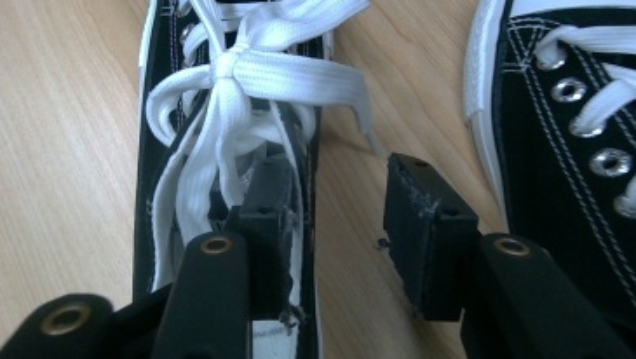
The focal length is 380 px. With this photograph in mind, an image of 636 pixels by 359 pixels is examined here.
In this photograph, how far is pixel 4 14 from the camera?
203mm

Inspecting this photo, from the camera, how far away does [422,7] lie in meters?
0.211

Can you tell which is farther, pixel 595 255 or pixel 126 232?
pixel 126 232

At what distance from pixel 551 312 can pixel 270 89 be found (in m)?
0.077

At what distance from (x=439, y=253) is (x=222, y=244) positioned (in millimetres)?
44

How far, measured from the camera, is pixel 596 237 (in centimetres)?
11.5

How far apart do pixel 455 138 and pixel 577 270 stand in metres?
0.089

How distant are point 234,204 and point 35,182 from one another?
0.488 ft

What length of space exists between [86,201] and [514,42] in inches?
8.11

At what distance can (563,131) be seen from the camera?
13.5cm

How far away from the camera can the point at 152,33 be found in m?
0.160

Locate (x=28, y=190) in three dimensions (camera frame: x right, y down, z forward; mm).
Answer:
(-141, 6, 178)

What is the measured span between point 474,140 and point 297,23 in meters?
0.101

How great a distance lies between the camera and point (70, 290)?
167mm

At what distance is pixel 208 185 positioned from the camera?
0.094 metres

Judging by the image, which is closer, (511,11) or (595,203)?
(595,203)

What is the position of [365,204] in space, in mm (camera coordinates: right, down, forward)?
(22, 12, 182)

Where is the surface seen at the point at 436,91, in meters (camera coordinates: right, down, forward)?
(0.061, -0.046, 0.198)

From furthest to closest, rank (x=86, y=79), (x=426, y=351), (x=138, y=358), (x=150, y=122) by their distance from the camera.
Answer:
(x=86, y=79) → (x=426, y=351) → (x=150, y=122) → (x=138, y=358)

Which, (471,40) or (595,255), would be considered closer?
(595,255)

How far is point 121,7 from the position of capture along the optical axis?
0.206m

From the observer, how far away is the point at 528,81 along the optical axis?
5.97 inches

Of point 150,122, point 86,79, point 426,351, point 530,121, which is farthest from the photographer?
point 86,79
